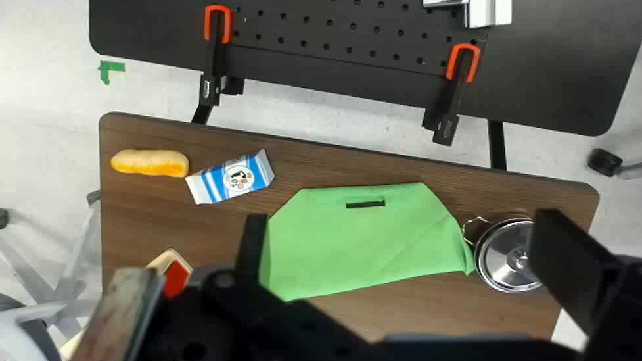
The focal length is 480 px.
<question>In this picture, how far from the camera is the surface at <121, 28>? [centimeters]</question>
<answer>I'd say 56.0 centimeters.</answer>
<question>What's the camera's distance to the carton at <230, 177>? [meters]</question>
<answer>It's roughly 0.603 meters from the lens.</answer>
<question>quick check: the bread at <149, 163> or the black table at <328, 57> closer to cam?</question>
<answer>The black table is closest.</answer>
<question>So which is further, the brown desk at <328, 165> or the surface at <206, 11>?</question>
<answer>I think the brown desk at <328, 165>.</answer>
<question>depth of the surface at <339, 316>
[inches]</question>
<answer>It's 26.7 inches away.</answer>
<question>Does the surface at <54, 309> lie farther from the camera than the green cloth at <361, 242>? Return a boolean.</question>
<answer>true</answer>
